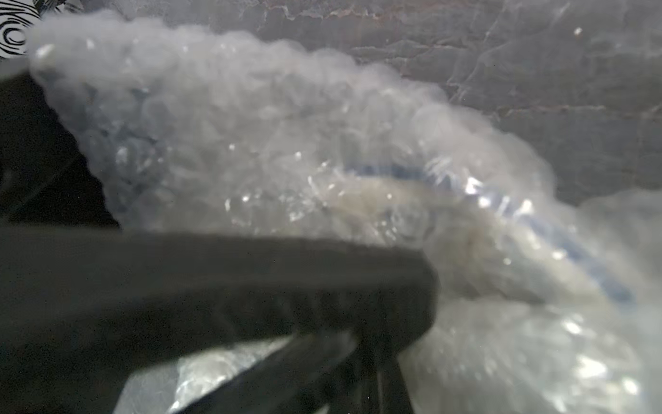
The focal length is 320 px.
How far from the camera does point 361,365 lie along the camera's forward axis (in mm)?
69

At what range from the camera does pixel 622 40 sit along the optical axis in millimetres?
83

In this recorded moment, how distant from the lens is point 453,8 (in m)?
0.11

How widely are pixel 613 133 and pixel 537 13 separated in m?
0.04

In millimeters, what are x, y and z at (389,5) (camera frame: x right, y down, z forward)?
(26, -82, 131)

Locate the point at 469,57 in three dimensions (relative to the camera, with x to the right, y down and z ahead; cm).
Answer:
(5.2, -5.2, 11.0)

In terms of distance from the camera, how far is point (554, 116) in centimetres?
9.4

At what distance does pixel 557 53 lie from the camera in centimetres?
9.3

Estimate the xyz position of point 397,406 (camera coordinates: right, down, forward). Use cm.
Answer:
(1.5, 3.9, 7.1)

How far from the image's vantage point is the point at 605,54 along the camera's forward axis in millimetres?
86

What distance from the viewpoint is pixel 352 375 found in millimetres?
69

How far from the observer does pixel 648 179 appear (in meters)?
0.08

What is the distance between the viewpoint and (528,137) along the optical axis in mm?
99

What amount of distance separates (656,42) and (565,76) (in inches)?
0.92
